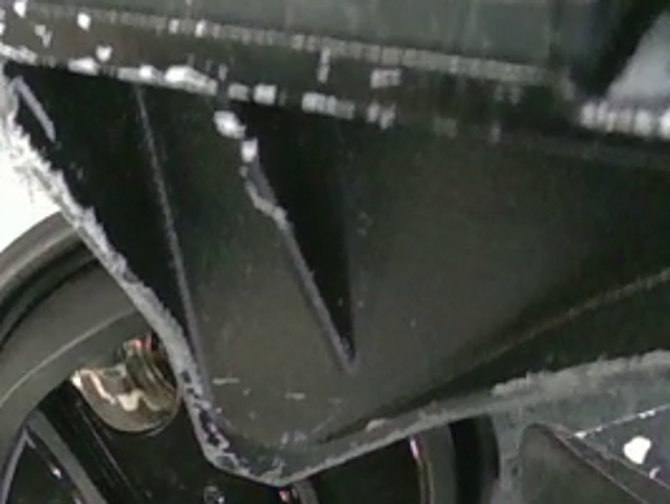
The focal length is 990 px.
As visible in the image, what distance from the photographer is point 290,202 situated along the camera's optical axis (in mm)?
88

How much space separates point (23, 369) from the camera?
0.430 ft

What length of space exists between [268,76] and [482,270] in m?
0.03

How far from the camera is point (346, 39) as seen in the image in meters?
0.06

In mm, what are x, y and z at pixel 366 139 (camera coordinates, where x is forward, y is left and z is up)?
(84, -2, 9)

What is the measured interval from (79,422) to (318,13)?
0.295 feet

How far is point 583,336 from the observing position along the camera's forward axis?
8.4cm

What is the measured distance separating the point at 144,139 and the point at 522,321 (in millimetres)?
40

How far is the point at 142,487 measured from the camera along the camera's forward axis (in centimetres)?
13.7

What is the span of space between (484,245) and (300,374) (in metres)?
0.03

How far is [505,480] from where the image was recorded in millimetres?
256

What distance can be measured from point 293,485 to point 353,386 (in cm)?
3.7

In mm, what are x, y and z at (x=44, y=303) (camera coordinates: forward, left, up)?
(139, 42, -7)

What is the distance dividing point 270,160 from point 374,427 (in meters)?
0.04

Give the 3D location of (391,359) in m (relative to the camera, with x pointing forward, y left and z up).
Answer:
(0.101, -0.006, -0.011)

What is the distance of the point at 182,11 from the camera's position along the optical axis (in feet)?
0.22

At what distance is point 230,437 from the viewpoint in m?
0.12

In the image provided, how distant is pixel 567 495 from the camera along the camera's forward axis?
0.13m
